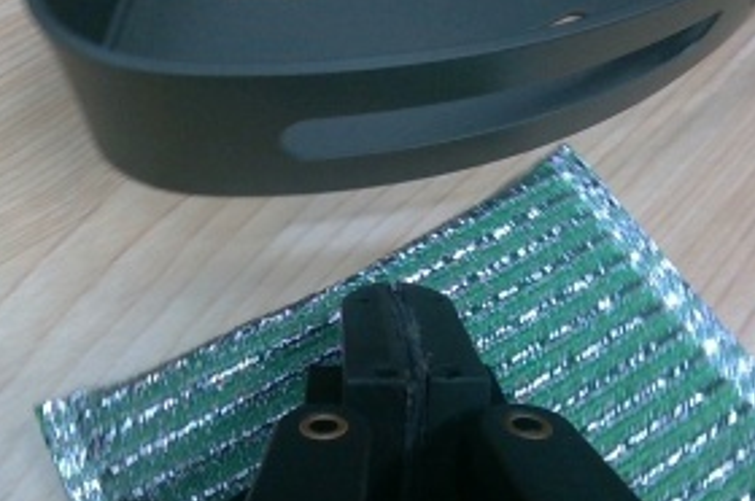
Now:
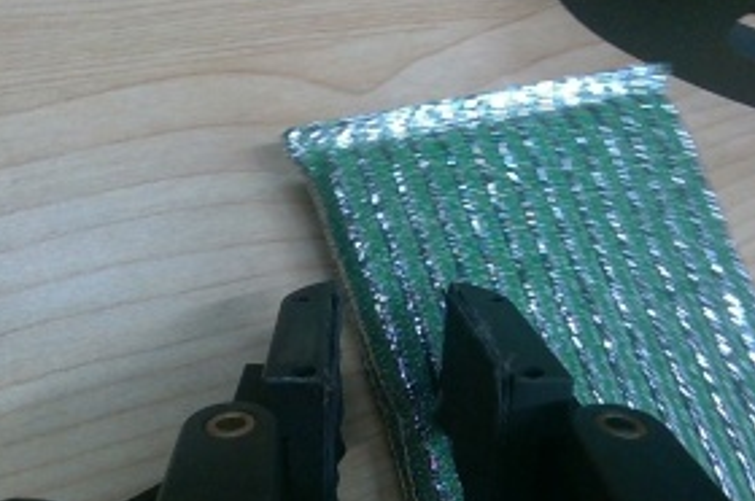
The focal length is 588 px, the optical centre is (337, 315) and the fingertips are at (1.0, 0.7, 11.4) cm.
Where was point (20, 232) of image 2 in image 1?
out of view
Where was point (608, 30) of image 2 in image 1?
[170, 178]
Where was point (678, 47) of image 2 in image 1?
[248, 174]
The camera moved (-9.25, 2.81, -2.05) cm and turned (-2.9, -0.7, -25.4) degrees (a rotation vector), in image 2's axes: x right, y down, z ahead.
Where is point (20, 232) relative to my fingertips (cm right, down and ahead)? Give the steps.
Same point in image 1: out of view, so can't triangulate
Estimated depth ≈ 12.0 cm
Right of the camera = (x - centre x) × depth / focal length = (20 - 337) × 12.0 / 588 = -6.5 cm
Down from the camera = (y - centre y) × depth / focal length = (232 - 315) × 12.0 / 588 = -1.7 cm
Offset = (right, down, depth) - fingertips = (-6.5, -1.7, 12.0) - (1.0, 0.7, 11.4) = (-7.5, -2.4, 0.6) cm
Between the fingers? no
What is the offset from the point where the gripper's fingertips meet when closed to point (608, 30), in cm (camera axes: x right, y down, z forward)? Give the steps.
Same point in image 1: (170, 178)
Lens distortion: small
Without the rotation = (170, 178) rotated by (2.9, 0.7, 25.4) degrees = (257, 90)
Parallax in x = 257 - 608 = -351 px
Pixels from centre = 257 - 337 = -80 px
Depth = (focal length × move right - pixels from centre × move ahead) / parallax = (588 × (-9.25) - (-80) × (-2.05)) / (-351) = (-5439 - 164) / (-351) = -5603 / (-351) = 16.0 cm
Right of the camera ≈ 7.5 cm
Down from the camera ≈ -7.9 cm
Offset = (right, down, depth) - fingertips = (7.5, -7.9, 16.0) - (1.0, 0.7, 11.4) = (6.5, -8.6, 4.6) cm
Between the fingers? no
